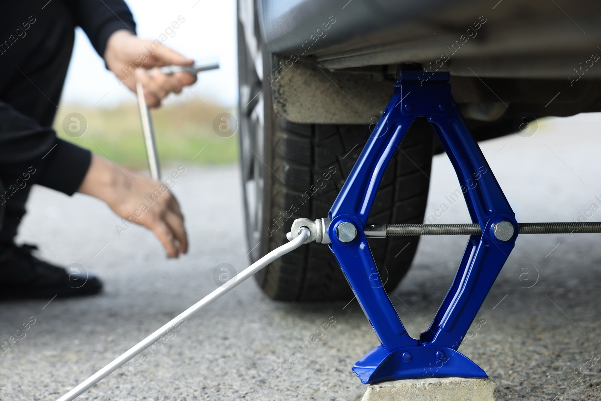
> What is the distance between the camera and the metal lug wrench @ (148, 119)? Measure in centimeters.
176
